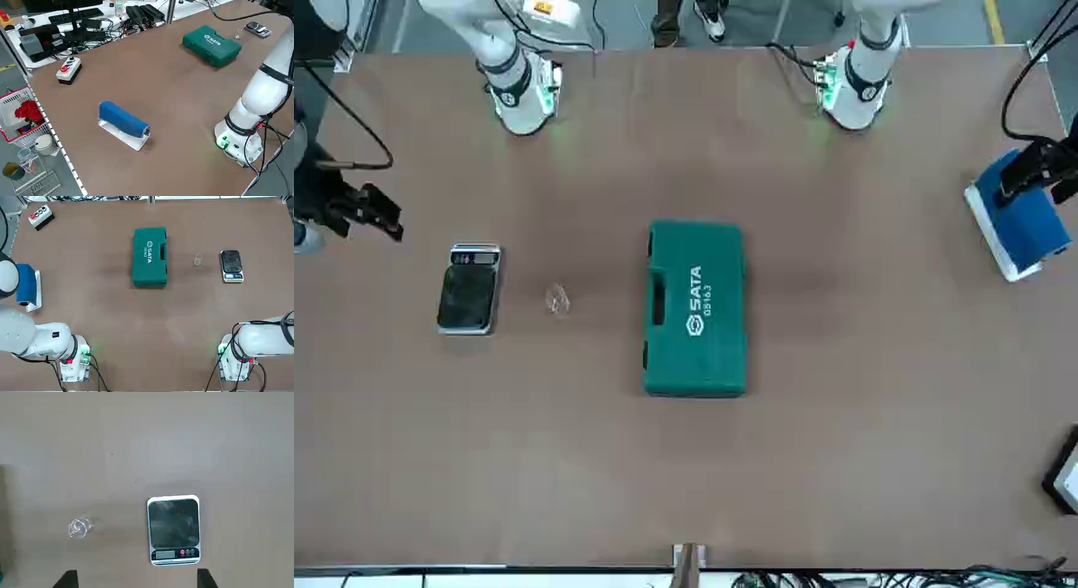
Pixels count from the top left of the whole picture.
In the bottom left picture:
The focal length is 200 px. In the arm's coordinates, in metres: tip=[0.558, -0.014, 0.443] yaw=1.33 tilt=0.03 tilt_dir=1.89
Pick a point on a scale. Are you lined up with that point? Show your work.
Scale: pixel (173, 528)
Where the gripper would land: (144, 503)
Error right in the image ≈ 0.083 m
Error up in the image ≈ -0.071 m
Image right, in the arm's axes = (cos(yaw), sin(yaw)) = (cos(1.33), sin(1.33)) = (0.238, 0.971)
Image up, in the arm's axes = (-sin(yaw), cos(yaw)) = (-0.971, 0.238)
Move = error right × image right + error up × image up = 0.083 × (0.238, 0.971) + (-0.071) × (-0.971, 0.238) = (0.089, 0.064) m
Goal = tip + move = (0.558, -0.014) + (0.089, 0.064) = (0.647, 0.050) m
Length of the move = √(0.089² + 0.064²) = 0.110 m
Lined up (within 0.02 m)? 0.110 ≥ 0.02, so no
